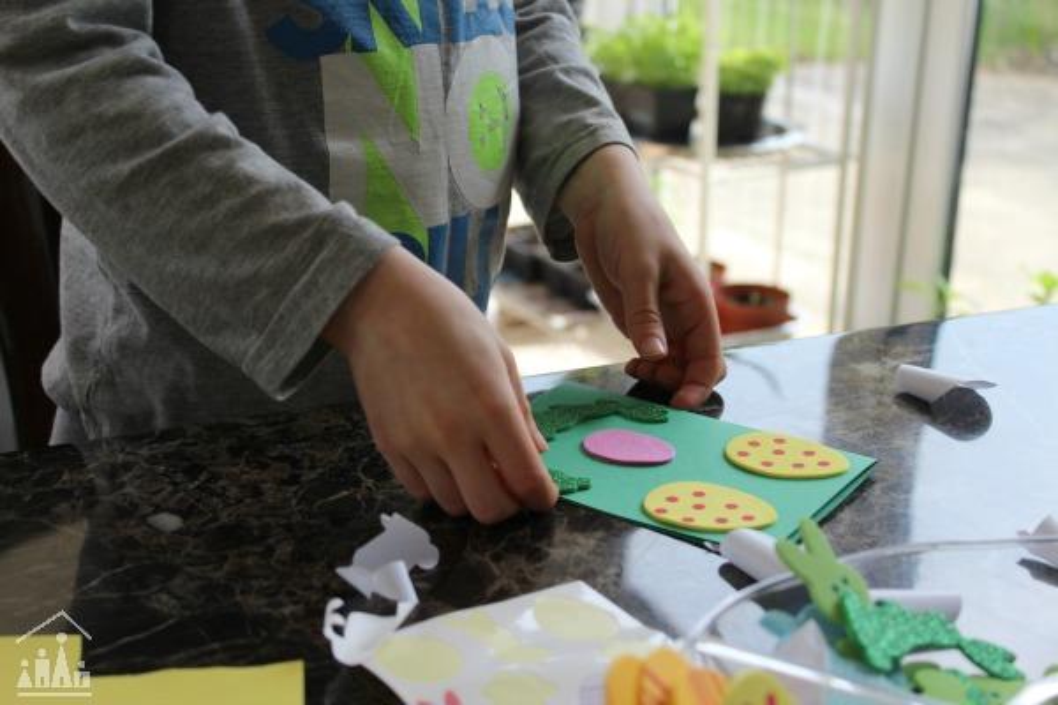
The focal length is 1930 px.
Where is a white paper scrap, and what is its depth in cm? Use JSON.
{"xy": [383, 582], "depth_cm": 72.4}
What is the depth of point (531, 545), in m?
0.759
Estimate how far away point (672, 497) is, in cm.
78.9
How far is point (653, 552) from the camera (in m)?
0.752
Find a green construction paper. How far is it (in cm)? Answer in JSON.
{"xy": [685, 466], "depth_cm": 82.8}
